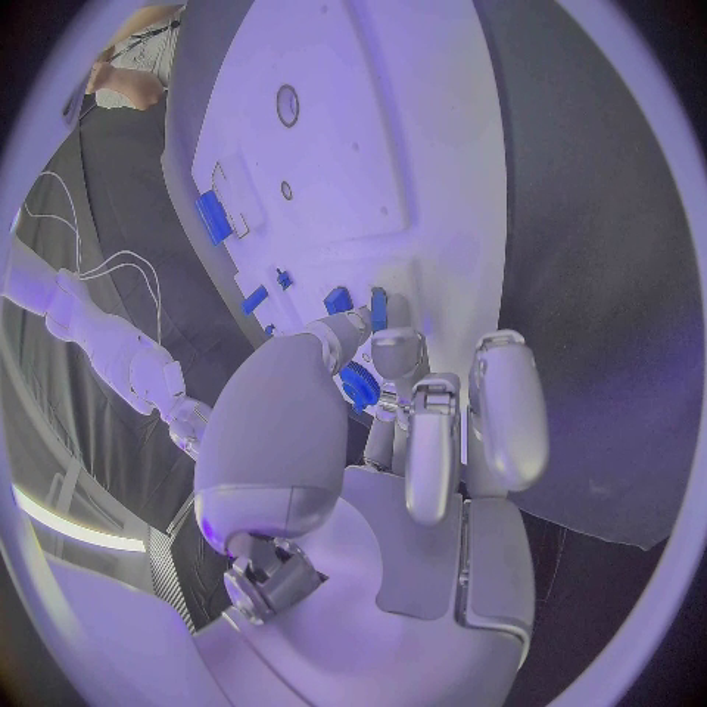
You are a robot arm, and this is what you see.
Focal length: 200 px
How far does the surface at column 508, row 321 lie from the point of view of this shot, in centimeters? 9.6
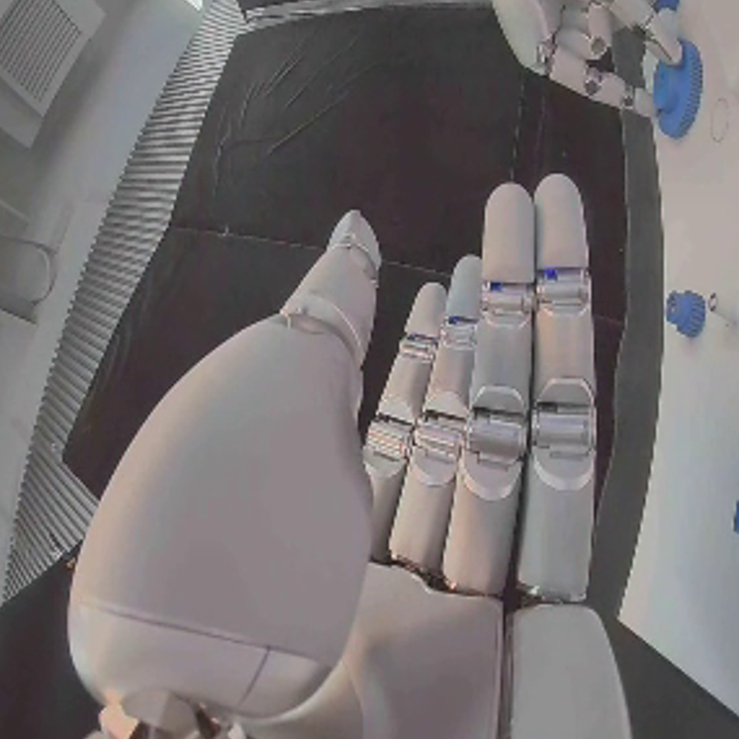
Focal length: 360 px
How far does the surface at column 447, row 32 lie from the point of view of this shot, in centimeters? 88.7
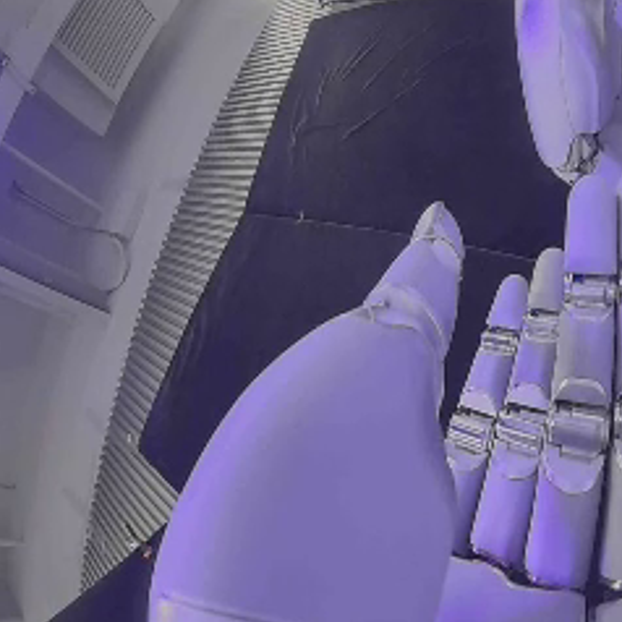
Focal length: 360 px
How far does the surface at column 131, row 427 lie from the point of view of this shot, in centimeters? 133.6
